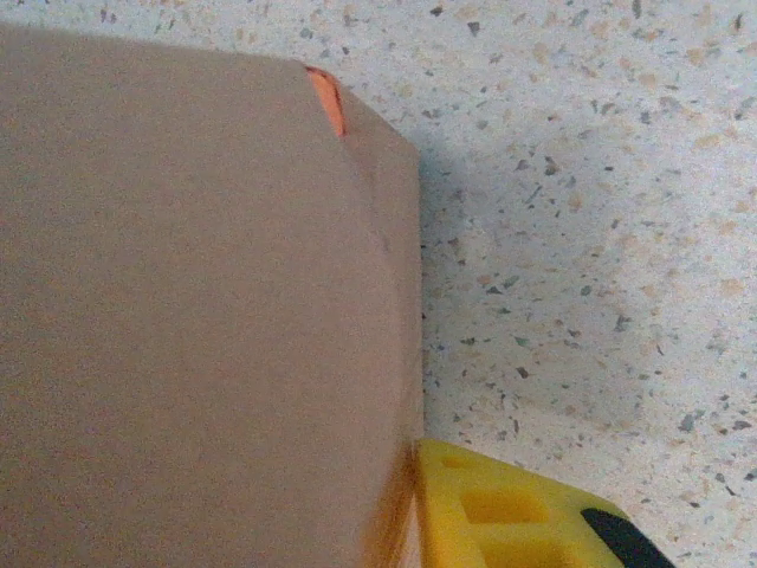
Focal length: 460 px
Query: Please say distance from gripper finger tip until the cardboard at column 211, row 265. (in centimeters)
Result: Something like 6.1 cm.
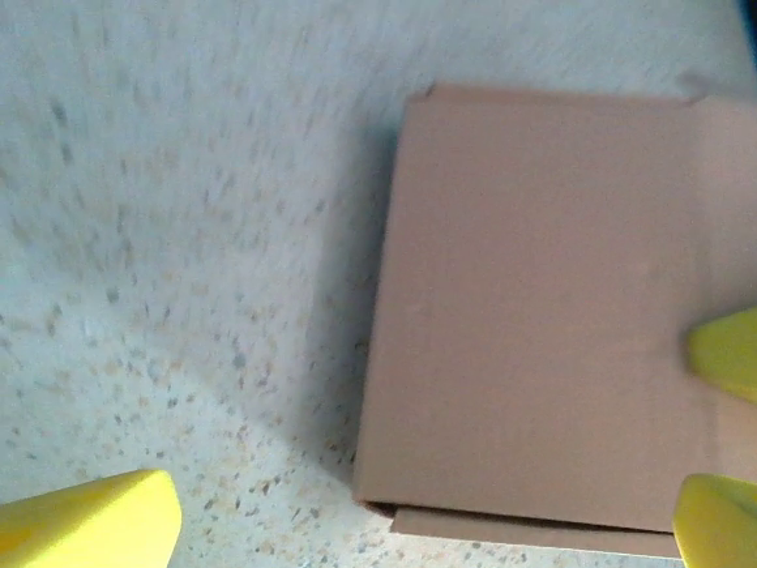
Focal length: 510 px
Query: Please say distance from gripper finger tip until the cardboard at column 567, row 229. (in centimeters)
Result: Something like 10.8 cm.
